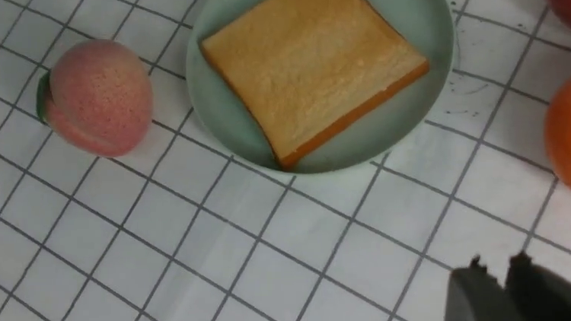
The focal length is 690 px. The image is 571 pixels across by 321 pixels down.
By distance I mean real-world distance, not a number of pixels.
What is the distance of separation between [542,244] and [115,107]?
279 millimetres

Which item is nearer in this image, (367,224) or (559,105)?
(559,105)

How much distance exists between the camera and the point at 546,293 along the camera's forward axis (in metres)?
0.10

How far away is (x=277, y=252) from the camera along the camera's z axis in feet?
1.48

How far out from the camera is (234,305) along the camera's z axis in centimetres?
44.6

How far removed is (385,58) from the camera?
1.501 ft

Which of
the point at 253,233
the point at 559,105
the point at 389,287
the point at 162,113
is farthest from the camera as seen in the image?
the point at 162,113

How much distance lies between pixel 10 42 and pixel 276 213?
29.5cm

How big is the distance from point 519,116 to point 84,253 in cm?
30.7

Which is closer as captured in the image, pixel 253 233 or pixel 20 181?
pixel 253 233

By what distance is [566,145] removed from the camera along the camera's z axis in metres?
0.39

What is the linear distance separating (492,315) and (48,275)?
17.37 inches

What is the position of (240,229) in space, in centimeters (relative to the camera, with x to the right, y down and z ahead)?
(-3.1, 4.7, 46.5)

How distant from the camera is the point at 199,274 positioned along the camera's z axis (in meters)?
0.46

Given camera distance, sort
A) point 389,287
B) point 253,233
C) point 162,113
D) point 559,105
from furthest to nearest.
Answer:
point 162,113 → point 253,233 → point 389,287 → point 559,105

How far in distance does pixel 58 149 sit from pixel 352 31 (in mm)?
241

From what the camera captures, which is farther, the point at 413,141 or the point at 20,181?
the point at 20,181

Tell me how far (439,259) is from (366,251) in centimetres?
4.4

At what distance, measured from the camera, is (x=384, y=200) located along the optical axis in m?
0.45

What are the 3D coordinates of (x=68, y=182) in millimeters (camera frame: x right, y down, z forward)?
(-164, 17, 512)

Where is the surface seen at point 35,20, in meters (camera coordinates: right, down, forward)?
(-0.217, -0.121, 0.583)

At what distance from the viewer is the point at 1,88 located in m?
0.56

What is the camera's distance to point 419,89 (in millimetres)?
460
